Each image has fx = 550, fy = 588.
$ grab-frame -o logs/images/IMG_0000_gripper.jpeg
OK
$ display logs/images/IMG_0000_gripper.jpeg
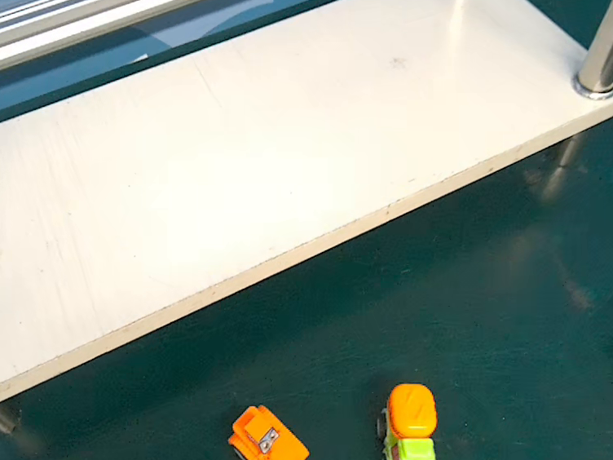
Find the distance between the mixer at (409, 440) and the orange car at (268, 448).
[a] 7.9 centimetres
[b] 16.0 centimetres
a
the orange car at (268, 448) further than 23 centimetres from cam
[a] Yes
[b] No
a
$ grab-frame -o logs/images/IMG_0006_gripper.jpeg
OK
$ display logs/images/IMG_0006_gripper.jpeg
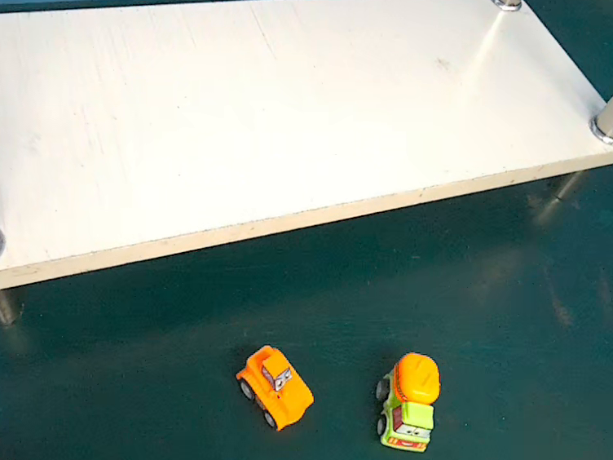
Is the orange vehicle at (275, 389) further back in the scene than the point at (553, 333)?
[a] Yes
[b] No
b
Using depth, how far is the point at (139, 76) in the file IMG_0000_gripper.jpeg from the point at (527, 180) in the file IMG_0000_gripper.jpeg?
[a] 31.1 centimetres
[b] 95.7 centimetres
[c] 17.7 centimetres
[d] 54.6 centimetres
a
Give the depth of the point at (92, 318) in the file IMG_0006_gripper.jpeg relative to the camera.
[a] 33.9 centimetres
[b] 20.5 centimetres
a
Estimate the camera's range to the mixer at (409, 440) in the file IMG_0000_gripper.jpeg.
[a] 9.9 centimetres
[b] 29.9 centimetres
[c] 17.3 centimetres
b
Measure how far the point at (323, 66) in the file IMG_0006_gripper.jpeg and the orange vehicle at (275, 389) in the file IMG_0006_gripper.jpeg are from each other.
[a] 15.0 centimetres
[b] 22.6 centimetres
b
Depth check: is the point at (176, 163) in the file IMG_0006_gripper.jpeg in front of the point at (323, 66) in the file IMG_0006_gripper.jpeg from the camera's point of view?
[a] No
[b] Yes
b
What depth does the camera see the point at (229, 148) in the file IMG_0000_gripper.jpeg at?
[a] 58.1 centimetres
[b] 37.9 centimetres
b
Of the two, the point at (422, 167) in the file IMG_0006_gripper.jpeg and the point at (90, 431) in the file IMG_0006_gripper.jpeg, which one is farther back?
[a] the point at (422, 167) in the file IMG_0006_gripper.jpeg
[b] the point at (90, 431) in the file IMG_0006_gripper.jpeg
a
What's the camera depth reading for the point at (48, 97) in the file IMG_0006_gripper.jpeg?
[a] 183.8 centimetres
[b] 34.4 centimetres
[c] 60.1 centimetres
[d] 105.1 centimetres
b
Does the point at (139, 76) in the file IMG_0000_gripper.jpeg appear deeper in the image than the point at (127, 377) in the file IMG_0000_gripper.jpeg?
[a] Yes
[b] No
a
